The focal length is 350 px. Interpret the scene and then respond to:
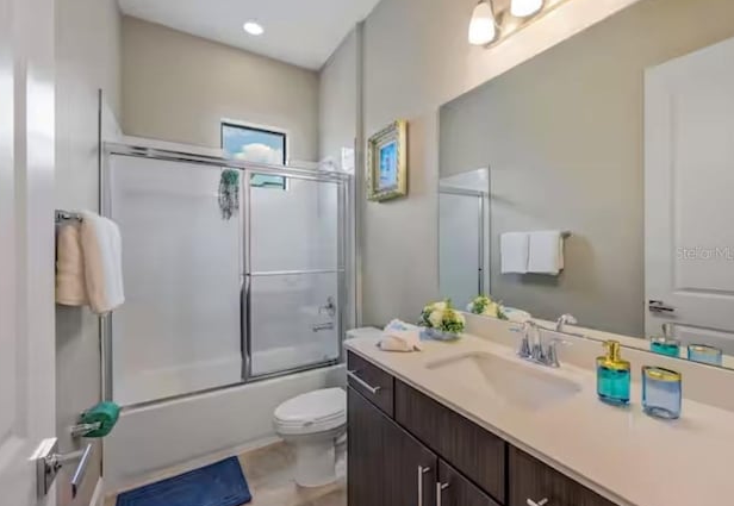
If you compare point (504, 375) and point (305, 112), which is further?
point (305, 112)

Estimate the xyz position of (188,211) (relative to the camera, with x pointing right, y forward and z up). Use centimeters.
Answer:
(-148, 288, 35)

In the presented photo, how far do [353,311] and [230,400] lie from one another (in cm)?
109

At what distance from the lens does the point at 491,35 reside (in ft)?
5.05

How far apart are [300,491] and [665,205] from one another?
2.09 metres

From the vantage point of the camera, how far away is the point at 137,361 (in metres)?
2.64

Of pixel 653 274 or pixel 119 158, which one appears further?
pixel 119 158

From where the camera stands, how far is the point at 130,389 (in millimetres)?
2330

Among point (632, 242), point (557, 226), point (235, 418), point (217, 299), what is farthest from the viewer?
point (217, 299)

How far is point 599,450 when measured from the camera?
72 cm

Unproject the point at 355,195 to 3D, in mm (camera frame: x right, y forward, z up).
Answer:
(-93, 2803, 460)

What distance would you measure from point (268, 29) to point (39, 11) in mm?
2491

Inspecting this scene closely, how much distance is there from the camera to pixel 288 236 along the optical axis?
318 centimetres

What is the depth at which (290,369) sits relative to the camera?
2.64 m

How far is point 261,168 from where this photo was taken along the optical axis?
269 centimetres

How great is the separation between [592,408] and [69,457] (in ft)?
3.89

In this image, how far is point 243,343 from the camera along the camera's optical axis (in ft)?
8.95

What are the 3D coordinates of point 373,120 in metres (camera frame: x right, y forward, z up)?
(0.05, 2.55, 0.97)

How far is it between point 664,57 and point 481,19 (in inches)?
30.5

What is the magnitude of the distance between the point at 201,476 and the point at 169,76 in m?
2.90

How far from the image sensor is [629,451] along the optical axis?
711mm

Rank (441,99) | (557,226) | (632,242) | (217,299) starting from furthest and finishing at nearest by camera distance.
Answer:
(217,299) → (441,99) → (557,226) → (632,242)
